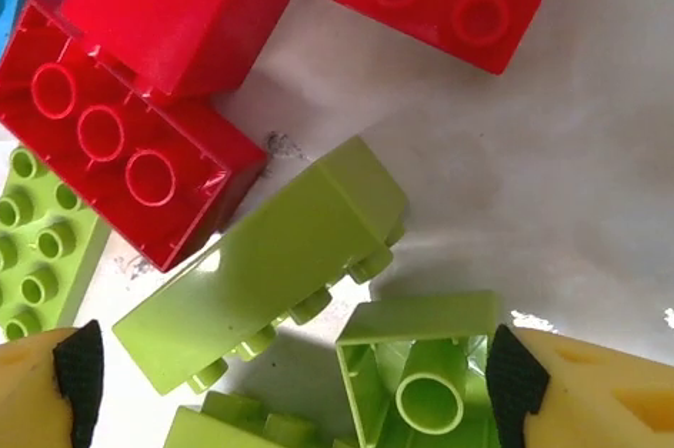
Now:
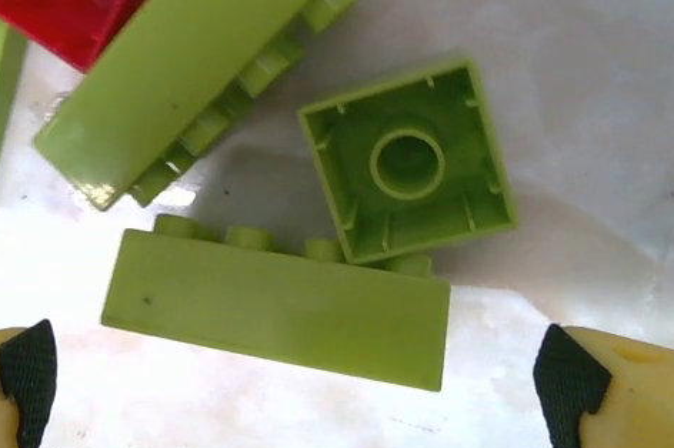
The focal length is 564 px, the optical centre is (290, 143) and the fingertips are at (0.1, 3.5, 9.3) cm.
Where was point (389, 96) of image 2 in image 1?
[417, 342]
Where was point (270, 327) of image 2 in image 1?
out of view
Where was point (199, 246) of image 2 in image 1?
[240, 435]
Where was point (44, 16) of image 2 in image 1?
[134, 216]
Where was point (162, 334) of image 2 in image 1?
out of view
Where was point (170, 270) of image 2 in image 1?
out of view
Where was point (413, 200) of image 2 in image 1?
[432, 434]
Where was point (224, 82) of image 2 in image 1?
[274, 316]
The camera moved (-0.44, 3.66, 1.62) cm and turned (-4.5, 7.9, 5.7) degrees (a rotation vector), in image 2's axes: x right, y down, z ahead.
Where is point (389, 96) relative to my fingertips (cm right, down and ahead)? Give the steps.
Match in image 1: (417, 342)
Lens distortion: small
Without the rotation = (417, 342) rotated by (4.5, -7.9, -5.7) degrees = (351, 280)
Shift in y = 280 - 96 = 184 px
Pixels from centre = 280 - 143 = 137 px
Depth = (focal length * move down - pixels from centre * move ahead) / shift = (564 * 3.66 - 137 * 1.62) / 184 = (2064.24 - 221.94) / 184 = 1842.3 / 184 = 10.0 cm
Right of the camera = (x - centre x) * depth / focal length = (389 - 290) * 10.0 / 564 = 1.8 cm
Down from the camera = (y - centre y) * depth / focal length = (96 - 143) * 10.0 / 564 = -0.8 cm
Offset = (right, down, depth) - fingertips = (1.8, -0.8, 10.0) - (0.1, 3.5, 9.3) = (1.7, -4.3, 0.7) cm
If I closed now, would that point be between the fingertips? no
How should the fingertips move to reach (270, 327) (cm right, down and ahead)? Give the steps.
Match in image 1: out of view, so can't triangulate
Depth ≈ 10.5 cm
Right of the camera = (x - centre x) * depth / focal length = (270 - 290) * 10.5 / 564 = -0.4 cm
Down from the camera = (y - centre y) * depth / focal length = (327 - 143) * 10.5 / 564 = 3.4 cm
Offset = (right, down, depth) - fingertips = (-0.4, 3.4, 10.5) - (0.1, 3.5, 9.3) = (-0.5, -0.1, 1.2) cm
If I closed now, would that point be between the fingertips? maybe
